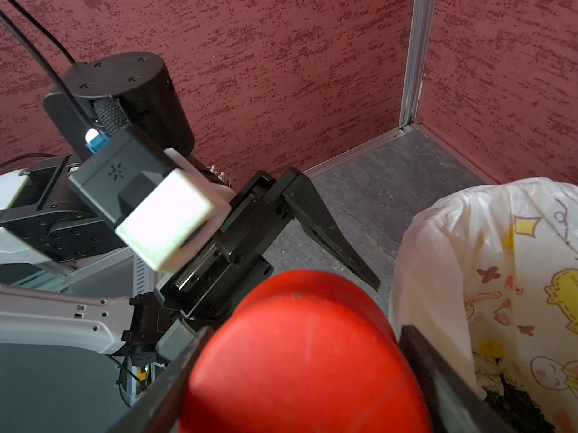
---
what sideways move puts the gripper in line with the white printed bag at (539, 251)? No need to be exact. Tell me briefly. Just about 22 centimetres right.
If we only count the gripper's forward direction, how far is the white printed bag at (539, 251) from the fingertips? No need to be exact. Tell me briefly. Estimated 13 centimetres.
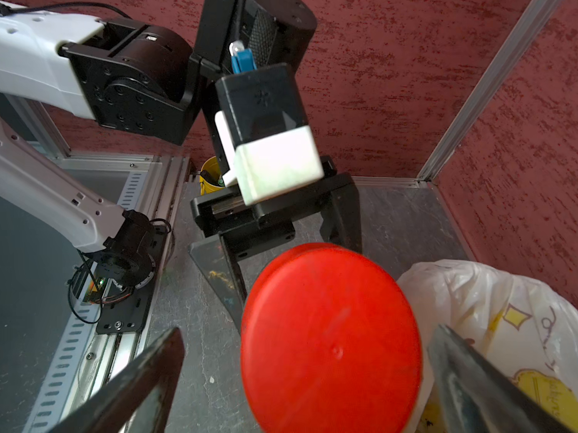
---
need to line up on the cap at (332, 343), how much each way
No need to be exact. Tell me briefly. Needs 1 centimetre right and 1 centimetre up to point at the cap at (332, 343).
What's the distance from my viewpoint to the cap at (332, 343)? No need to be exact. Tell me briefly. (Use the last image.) I'd say 8 centimetres.
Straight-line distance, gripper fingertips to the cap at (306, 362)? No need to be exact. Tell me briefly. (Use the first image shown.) Roughly 3 centimetres.
